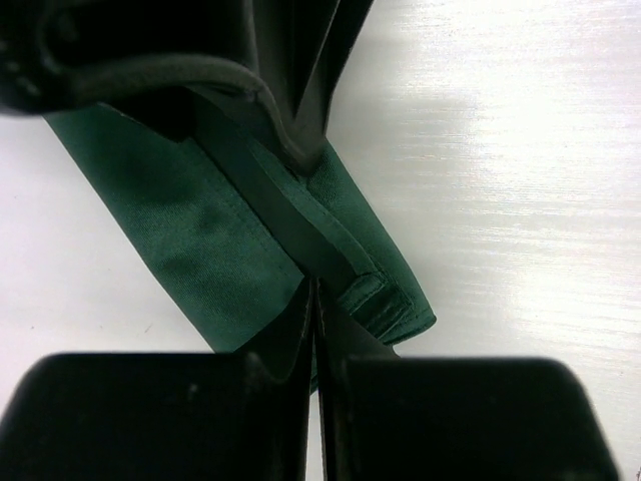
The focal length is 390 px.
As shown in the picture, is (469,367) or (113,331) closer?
(469,367)

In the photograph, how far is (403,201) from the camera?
0.493 ft

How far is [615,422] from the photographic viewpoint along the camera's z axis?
148mm

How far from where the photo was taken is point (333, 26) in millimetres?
109

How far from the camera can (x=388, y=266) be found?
0.446 ft

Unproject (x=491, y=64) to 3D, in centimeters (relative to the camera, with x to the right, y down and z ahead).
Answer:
(5.8, -6.1, 13.3)

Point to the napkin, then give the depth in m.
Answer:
(191, 230), 0.149 m

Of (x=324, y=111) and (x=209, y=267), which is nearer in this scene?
(x=324, y=111)

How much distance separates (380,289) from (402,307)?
0.010 metres

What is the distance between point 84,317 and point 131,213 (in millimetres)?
85

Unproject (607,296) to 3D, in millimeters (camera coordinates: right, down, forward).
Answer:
(102, 19, 139)

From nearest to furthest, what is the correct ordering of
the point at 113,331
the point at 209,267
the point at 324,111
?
1. the point at 324,111
2. the point at 209,267
3. the point at 113,331

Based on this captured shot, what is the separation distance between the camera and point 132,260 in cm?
18.8

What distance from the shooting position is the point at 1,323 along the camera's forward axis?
22.1 cm

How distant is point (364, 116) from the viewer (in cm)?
14.7

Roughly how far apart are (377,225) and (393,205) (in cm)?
1.2

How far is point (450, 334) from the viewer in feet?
0.514

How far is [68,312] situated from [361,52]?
0.193m
